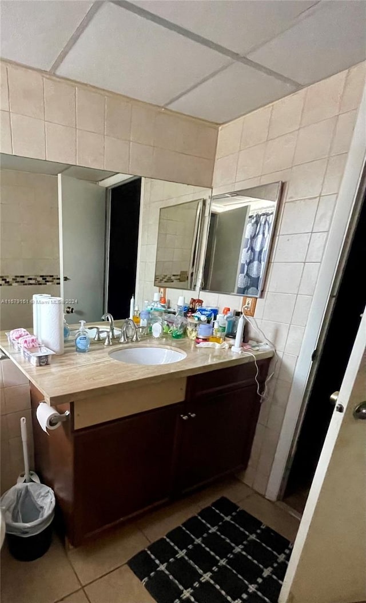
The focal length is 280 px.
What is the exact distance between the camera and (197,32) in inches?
38.8

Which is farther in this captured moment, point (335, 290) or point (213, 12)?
point (335, 290)

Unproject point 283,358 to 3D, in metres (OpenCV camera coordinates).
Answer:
(0.54, 0.31, 1.49)

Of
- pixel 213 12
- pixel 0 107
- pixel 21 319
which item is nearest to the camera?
pixel 213 12

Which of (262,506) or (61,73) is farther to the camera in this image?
(262,506)

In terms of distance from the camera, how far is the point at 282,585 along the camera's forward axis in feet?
3.61

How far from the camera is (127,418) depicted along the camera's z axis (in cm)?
114

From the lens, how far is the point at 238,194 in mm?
1670

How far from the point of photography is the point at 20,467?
1.46 meters

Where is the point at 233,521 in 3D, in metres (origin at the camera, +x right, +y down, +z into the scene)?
(0.26, 1.15, 1.45)

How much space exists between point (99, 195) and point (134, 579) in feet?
5.89

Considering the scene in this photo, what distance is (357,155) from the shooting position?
3.86 feet

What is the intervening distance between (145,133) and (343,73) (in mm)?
949

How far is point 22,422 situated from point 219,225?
1.53m

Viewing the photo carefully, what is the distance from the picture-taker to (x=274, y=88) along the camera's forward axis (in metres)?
1.32

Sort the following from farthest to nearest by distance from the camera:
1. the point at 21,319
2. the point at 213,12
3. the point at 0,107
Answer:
the point at 21,319
the point at 0,107
the point at 213,12

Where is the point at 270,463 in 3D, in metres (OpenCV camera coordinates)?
(0.50, 0.93, 1.58)

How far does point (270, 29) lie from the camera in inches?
37.7

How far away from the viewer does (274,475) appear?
1564mm

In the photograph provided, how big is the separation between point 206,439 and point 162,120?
175 centimetres

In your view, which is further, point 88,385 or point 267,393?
point 267,393

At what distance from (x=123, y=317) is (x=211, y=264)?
27.0 inches

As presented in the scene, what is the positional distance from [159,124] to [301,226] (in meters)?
0.96
